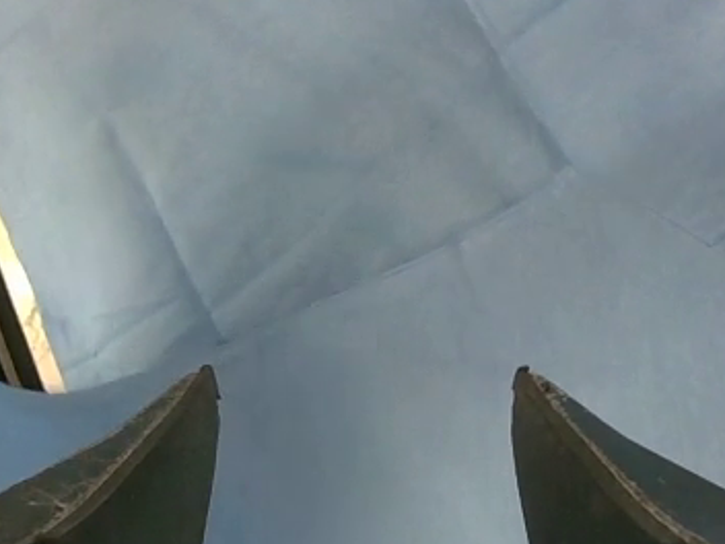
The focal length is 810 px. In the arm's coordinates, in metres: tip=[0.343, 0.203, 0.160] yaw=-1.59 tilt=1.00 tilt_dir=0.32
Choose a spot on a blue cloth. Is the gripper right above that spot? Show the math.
Blue cloth: pixel (369, 102)
Spot straight below the gripper: (559, 361)
Gap right in the image ≈ -0.074 m
Gap up in the image ≈ 0.101 m
Image right, in the arm's axes = (cos(yaw), sin(yaw)) = (cos(-1.59), sin(-1.59)) = (-0.019, -1.000)
Image up, in the arm's axes = (-sin(yaw), cos(yaw)) = (1.000, -0.019)
Move = gap right × image right + gap up × image up = -0.074 × (-0.019, -1.000) + 0.101 × (1.000, -0.019) = (0.102, 0.072) m
New position = tip + move = (0.343, 0.203) + (0.102, 0.072) = (0.445, 0.275) m
Distance to move = √(0.102² + 0.072²) = 0.125 m
Lined up (within 0.02 m)? 0.125 ≥ 0.02, so no
